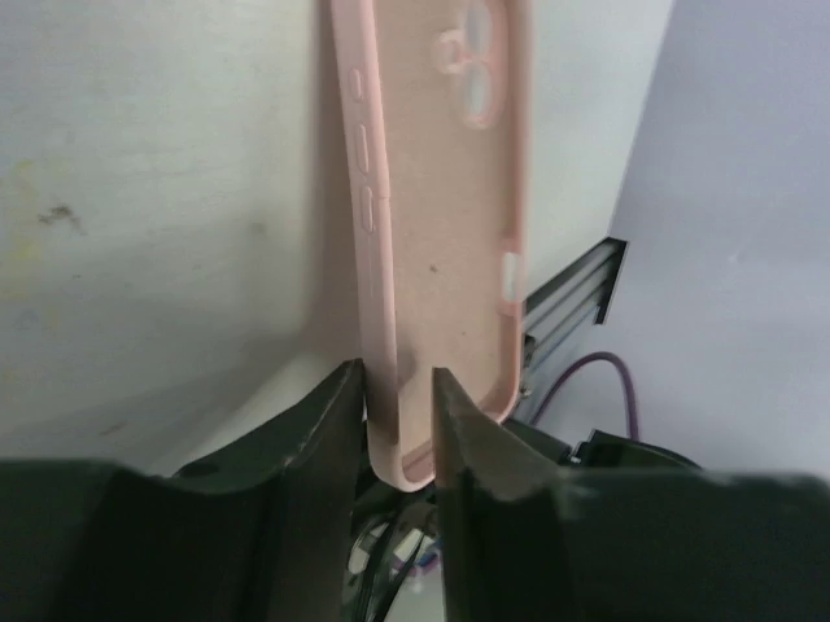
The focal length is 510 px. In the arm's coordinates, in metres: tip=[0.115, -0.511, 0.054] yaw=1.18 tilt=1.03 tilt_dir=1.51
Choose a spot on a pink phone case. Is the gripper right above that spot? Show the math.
Pink phone case: at (433, 70)
Spot straight below the gripper: (317, 341)
Offset right in the picture ≈ 0.048 m
Offset up in the picture ≈ 0.074 m
Picture right, in the arm's axes = (cos(yaw), sin(yaw)) = (cos(1.18), sin(1.18)) = (0.381, 0.925)
Picture up, in the arm's axes = (-sin(yaw), cos(yaw)) = (-0.925, 0.381)
Move = offset right × picture right + offset up × picture up = 0.048 × (0.381, 0.925) + 0.074 × (-0.925, 0.381) = (-0.050, 0.073) m
Target = tip + move = (0.115, -0.511) + (-0.050, 0.073) = (0.065, -0.438) m
Length of the move = √((-0.050)² + 0.073²) = 0.088 m
Lined up (within 0.02 m)? 0.088 ≥ 0.02, so no
